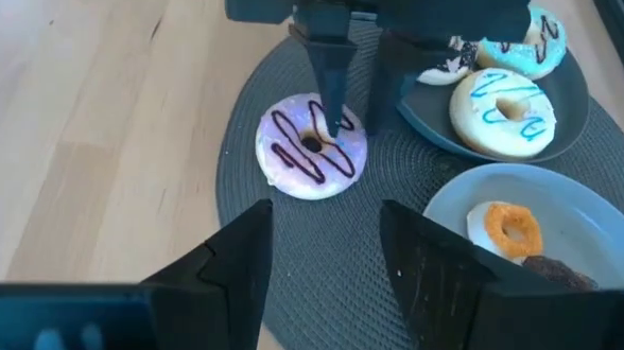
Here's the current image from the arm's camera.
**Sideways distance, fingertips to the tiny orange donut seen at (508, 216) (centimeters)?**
14.1 to the right

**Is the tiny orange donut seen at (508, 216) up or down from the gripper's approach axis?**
down

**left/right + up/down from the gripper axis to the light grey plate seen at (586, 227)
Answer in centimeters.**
21.5 to the right / 8.0 down

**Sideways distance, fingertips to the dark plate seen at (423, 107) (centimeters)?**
10.2 to the right

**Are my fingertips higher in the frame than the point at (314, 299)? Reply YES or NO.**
YES.

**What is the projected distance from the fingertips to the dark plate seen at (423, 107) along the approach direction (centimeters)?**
20.0

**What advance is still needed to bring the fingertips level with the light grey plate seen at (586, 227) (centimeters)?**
13.4

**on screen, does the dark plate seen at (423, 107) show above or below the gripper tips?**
Above.

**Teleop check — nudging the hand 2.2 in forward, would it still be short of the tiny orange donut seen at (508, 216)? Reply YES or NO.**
YES.

